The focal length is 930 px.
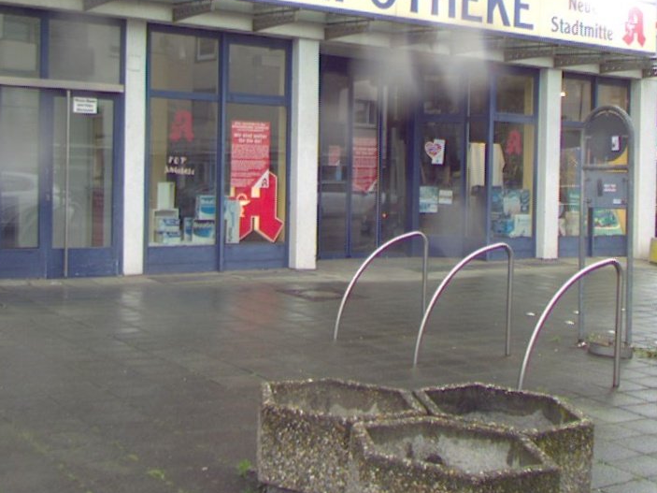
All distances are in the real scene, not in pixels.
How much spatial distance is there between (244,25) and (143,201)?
3335 millimetres

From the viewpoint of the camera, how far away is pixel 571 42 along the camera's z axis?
1553 cm

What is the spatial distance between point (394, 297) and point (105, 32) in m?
4.85

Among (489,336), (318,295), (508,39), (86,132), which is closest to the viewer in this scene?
(489,336)

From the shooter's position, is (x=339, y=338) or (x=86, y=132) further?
(x=86, y=132)

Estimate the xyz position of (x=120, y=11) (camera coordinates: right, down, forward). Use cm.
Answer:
(-248, -269, 1073)

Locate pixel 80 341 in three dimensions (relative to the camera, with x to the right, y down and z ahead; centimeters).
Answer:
(-192, 71, 710)

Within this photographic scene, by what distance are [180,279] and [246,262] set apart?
155 cm

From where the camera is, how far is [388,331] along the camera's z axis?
8.32 metres

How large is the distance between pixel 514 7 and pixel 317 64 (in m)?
3.18

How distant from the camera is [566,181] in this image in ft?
56.7

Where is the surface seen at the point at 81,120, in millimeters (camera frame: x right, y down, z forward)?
(-3360, -1650, 12283)

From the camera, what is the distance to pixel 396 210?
1723 centimetres

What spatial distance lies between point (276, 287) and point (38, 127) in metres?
3.27

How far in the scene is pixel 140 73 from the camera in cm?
1116

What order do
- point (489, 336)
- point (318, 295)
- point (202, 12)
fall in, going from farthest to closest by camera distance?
point (202, 12)
point (318, 295)
point (489, 336)

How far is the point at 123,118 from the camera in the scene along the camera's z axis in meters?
11.0

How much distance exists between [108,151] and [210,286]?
7.79 feet

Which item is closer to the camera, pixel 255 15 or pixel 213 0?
pixel 213 0

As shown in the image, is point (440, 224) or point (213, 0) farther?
point (440, 224)

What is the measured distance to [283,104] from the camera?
12712 millimetres

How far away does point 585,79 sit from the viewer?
17550mm

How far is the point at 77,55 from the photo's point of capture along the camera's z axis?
12178 millimetres
